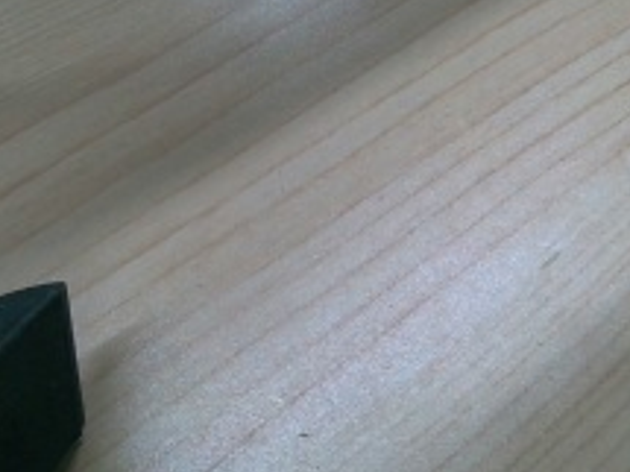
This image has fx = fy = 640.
Compute the depth of the spot at (628, 130) in camera coordinates. (in meters) -> 0.149
What is the direct line distance between the spot at (332, 92) and the spot at (628, 130) (meters)? -> 0.070
closer one? the spot at (200, 435) / the spot at (294, 95) -> spot at (200, 435)
Give an estimate of the distance between the spot at (200, 435) and the spot at (294, 95). (in meters) -> 0.083
What distance is the spot at (183, 203) from the camera at (meters)? -> 0.140
